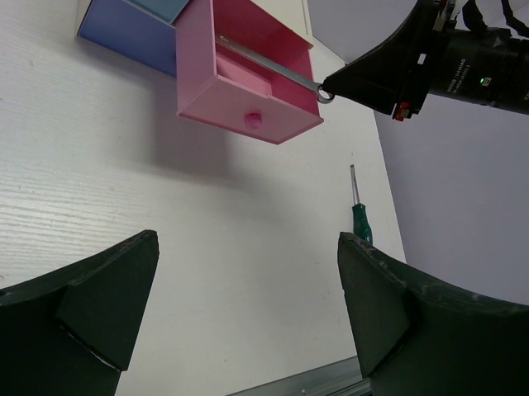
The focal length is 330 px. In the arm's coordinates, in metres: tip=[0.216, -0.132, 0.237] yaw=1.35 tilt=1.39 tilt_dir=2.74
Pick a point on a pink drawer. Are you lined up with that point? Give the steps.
Pink drawer: pixel (226, 92)
Going straight down, the gripper lands at: (83, 292)
Error right in the picture: about 0.043 m
Error up in the picture: about 0.170 m
Picture right, in the arm's axes = (cos(yaw), sin(yaw)) = (cos(1.35), sin(1.35)) = (0.219, 0.976)
Picture up, in the arm's axes = (-sin(yaw), cos(yaw)) = (-0.976, 0.219)
Move = error right * picture right + error up * picture up = 0.043 * (0.219, 0.976) + 0.170 * (-0.976, 0.219) = (-0.157, 0.079) m
Goal = tip + move = (0.216, -0.132) + (-0.157, 0.079) = (0.059, -0.053) m
Length of the move = sqrt((-0.157)^2 + 0.079^2) = 0.176 m
Lined up (within 0.02 m)? 0.176 >= 0.02, so no
